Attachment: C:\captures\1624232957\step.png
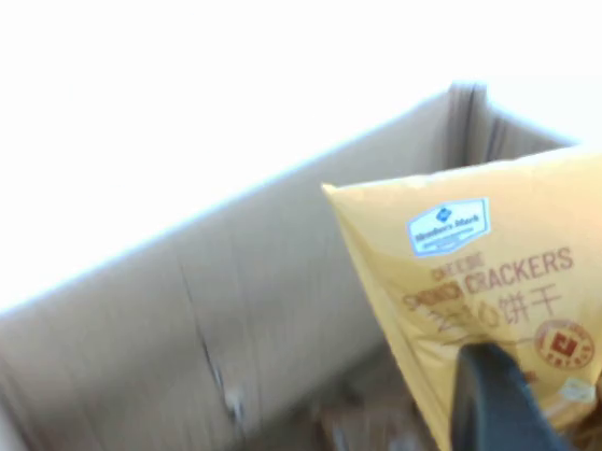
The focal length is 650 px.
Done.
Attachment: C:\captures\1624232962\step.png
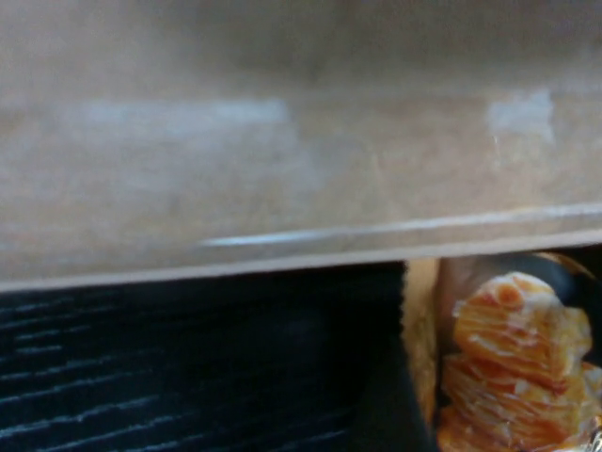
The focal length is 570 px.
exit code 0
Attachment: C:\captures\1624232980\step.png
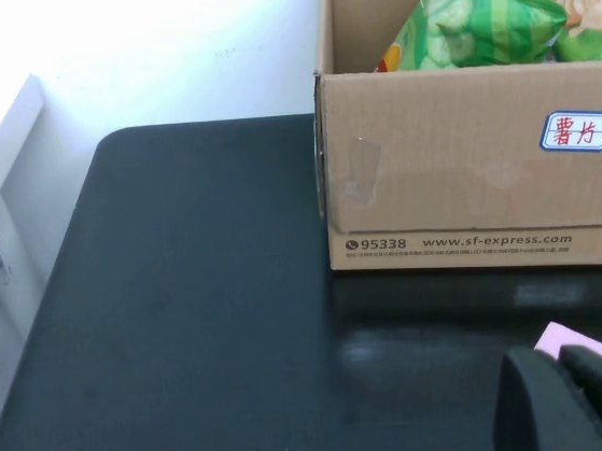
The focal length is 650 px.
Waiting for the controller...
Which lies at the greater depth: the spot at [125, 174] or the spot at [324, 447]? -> The spot at [125, 174].
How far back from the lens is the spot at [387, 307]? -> 41.2 centimeters from the camera.
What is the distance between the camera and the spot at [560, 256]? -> The spot at [560, 256] sits about 42.2 centimeters away.
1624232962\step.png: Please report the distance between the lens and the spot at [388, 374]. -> About 9.2 centimeters.
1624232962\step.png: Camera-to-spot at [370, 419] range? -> Roughly 7.9 centimeters from the viewpoint.
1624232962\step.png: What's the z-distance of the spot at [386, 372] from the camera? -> Its depth is about 9.3 centimeters.
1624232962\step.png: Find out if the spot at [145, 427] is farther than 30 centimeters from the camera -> no
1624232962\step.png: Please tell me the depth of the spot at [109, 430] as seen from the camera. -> About 11.4 centimeters from the camera.
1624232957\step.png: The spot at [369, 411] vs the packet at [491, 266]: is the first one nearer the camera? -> no
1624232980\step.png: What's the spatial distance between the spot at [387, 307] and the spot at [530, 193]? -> approx 11.0 centimeters
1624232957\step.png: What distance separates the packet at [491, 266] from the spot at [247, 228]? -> The distance is about 19.0 centimeters.
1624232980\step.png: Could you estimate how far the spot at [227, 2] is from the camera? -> It's 57.2 centimeters away.
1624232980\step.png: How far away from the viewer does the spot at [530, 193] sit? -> It's roughly 38.7 centimeters from the lens.
